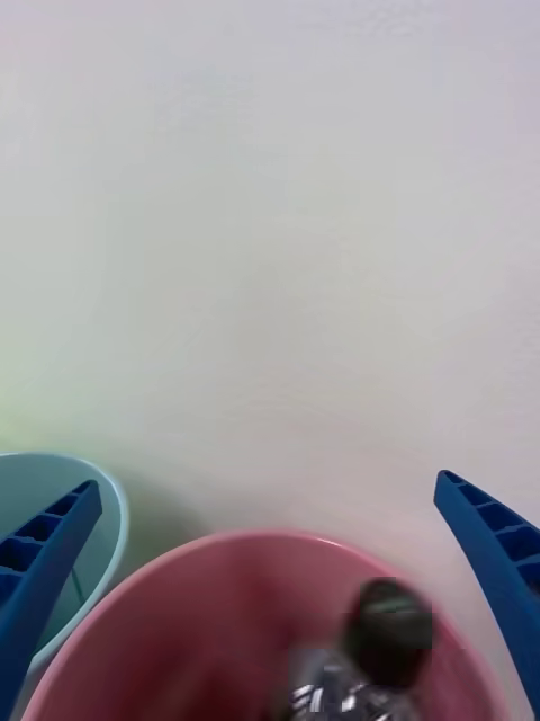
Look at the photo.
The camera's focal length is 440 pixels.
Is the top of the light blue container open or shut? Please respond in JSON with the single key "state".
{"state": "open"}

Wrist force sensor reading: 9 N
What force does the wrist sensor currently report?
9 N

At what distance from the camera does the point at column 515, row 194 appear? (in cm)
18.6 cm

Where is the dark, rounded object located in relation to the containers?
The dark, rounded object is inside the pink container.

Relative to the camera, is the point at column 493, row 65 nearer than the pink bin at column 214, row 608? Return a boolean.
true

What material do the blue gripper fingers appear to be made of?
Blue plastic

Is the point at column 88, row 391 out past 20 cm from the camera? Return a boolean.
true

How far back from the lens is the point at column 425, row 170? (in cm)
20.2 cm

